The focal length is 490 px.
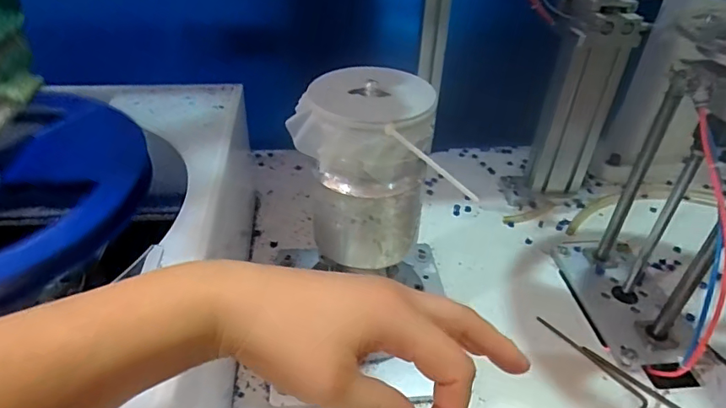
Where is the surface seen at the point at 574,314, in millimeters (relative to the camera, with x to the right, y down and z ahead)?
(260, 136, 596)

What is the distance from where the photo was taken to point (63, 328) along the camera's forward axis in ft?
0.63

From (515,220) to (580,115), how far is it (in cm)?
17.9

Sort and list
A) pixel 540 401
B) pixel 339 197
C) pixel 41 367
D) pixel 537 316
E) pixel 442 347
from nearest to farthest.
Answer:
pixel 41 367
pixel 442 347
pixel 339 197
pixel 540 401
pixel 537 316

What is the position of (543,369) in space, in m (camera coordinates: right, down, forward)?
(0.200, 0.184, 0.540)

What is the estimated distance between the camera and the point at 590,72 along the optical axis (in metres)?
0.67

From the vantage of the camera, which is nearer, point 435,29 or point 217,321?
point 217,321

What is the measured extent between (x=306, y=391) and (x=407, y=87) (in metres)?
0.28

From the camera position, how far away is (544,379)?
53.0cm

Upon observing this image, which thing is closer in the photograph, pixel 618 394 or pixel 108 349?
pixel 108 349

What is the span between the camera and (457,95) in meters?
0.86

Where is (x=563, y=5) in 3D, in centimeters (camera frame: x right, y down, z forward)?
(28.7, -28.4, 69.5)

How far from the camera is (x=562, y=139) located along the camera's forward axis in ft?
2.40

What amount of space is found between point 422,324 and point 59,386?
0.15 m

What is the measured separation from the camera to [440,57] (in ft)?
2.59

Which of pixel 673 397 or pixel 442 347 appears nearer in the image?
pixel 442 347

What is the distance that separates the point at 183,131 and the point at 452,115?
1.640 feet

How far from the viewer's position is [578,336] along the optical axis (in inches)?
22.47

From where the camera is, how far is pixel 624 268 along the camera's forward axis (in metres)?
0.65

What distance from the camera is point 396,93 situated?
40.4cm

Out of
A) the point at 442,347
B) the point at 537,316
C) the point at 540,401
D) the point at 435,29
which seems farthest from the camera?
the point at 435,29

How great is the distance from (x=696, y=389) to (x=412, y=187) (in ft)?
1.29

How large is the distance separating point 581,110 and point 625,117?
19.0cm
